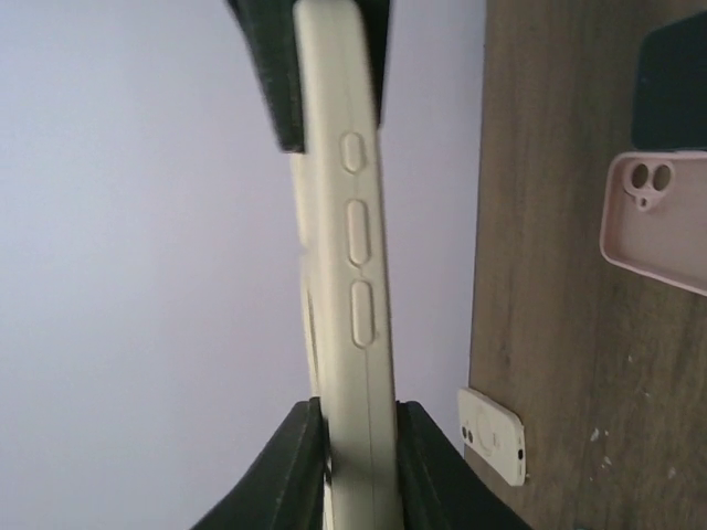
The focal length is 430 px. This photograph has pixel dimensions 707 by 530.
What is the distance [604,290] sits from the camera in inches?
12.75

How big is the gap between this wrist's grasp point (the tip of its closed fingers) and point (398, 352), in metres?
0.522

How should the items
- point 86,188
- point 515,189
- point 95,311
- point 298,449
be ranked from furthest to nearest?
point 95,311
point 86,188
point 515,189
point 298,449

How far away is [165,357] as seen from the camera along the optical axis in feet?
1.809

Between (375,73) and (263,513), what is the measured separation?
0.271 feet

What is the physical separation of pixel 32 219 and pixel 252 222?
24.4 cm

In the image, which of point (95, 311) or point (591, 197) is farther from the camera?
point (95, 311)

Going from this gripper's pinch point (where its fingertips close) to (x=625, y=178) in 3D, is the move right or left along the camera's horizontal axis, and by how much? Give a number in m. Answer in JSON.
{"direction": "right", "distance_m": 0.182}

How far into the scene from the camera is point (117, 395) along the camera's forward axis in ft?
1.814

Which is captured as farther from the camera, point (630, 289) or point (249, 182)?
point (249, 182)

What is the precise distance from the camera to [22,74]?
1.483ft

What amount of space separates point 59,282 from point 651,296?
591mm

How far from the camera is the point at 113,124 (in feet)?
1.570

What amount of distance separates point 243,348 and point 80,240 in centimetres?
23.2

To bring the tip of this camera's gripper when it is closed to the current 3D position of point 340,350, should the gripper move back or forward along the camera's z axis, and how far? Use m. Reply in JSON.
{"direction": "back", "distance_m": 0.020}

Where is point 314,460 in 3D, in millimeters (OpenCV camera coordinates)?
(-8, 33, 74)

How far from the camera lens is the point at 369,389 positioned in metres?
0.077

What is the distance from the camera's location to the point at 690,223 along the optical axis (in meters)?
0.246

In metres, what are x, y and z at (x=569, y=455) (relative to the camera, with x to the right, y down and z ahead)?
(0.187, 0.165, 0.378)

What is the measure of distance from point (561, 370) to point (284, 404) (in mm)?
369

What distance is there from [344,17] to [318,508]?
0.088 meters

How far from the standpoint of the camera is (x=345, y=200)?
2.90 inches

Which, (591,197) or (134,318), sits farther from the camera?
(134,318)

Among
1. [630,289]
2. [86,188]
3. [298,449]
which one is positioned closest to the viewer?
[298,449]

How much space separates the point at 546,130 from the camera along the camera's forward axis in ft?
1.260

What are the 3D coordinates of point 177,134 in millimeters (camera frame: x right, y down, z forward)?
(-207, -154, 493)

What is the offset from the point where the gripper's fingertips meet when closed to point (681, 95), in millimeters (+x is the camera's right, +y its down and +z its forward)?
(183, -133, 148)
